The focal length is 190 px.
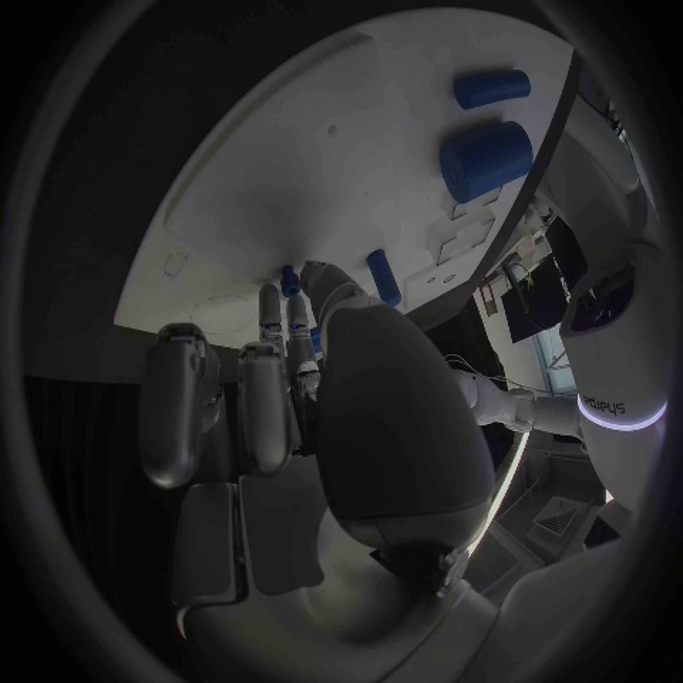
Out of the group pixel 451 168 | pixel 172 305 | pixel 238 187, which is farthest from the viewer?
pixel 172 305

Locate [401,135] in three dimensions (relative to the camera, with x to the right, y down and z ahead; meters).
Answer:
(0.035, -0.089, 0.077)

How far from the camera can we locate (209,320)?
0.514ft

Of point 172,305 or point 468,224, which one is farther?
point 468,224

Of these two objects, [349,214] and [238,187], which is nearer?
[238,187]

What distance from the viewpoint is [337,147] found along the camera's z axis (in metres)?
0.07

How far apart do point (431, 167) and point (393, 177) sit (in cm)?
3.8

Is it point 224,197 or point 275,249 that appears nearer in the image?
point 224,197

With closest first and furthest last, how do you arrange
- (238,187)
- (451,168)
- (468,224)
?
(238,187), (451,168), (468,224)

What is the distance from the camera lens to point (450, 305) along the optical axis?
488 mm

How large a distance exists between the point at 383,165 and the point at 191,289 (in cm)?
14.3

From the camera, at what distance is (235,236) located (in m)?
0.09

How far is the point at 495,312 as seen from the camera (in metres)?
2.18

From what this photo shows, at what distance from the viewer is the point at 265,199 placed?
77 millimetres

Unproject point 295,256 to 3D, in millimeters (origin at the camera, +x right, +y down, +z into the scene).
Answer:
(-27, -45, 120)

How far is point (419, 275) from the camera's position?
23.3 centimetres

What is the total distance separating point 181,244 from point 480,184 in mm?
179

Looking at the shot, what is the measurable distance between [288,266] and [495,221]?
25.7 cm

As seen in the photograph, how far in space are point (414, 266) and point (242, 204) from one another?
0.20 meters

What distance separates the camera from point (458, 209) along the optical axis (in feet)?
0.42

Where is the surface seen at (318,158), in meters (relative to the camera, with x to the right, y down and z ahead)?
(-0.008, -0.065, 0.070)

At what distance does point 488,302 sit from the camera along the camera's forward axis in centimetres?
215.4
